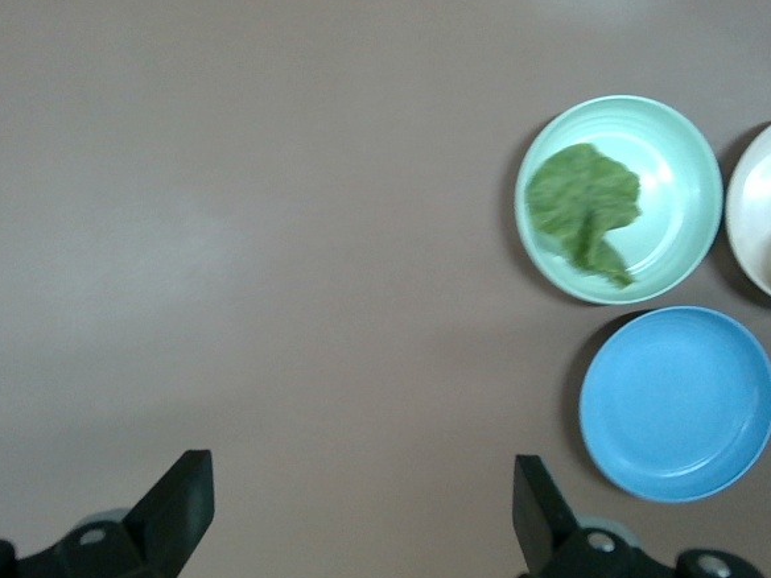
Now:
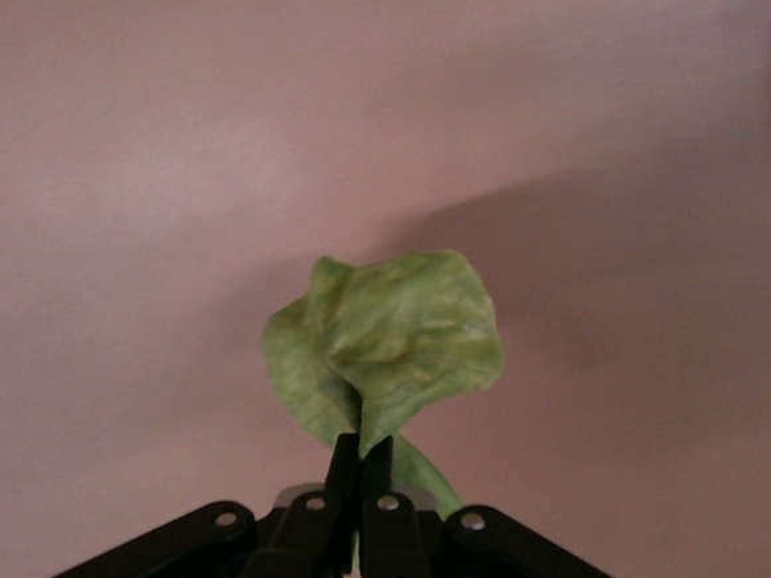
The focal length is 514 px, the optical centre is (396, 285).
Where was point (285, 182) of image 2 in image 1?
[226, 216]
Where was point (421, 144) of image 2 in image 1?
[304, 207]
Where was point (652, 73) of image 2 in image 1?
[430, 189]
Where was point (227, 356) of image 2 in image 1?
[172, 313]
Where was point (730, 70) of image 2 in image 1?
[471, 194]
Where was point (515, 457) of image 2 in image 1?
[340, 408]
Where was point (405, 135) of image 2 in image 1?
[296, 201]
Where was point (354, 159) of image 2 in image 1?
[266, 209]
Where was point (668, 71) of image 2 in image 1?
[438, 189]
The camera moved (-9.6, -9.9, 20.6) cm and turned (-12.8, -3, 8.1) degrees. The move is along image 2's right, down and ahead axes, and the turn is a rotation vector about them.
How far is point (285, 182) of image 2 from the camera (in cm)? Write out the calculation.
In image 1: (226, 216)
Lens distortion: small
Corrected for the turn = (226, 216) rotated by (12.8, 3, -8.1) degrees = (231, 120)
Parallax in y = 120 - 182 = -62 px
Pixels from centre = 120 - 285 = -165 px
Depth = (focal length * move down - pixels from centre * move ahead) / parallax = (514 * (-9.9) - (-165) * 20.6) / (-62) = (-5088.6 - (-3399)) / (-62) = -1689.6 / (-62) = 27.3 cm
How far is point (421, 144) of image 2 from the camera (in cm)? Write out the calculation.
In image 1: (304, 207)
Lens distortion: small
Corrected for the turn = (304, 207) rotated by (12.8, 3, -8.1) degrees = (308, 98)
Parallax in x = 308 - 421 = -113 px
Pixels from centre = 308 - 396 = -88 px
Depth = (focal length * move right - pixels from centre * move ahead) / parallax = (514 * (-9.6) - (-88) * 20.6) / (-113) = (-4934.4 - (-1812.8)) / (-113) = -3121.6 / (-113) = 27.6 cm
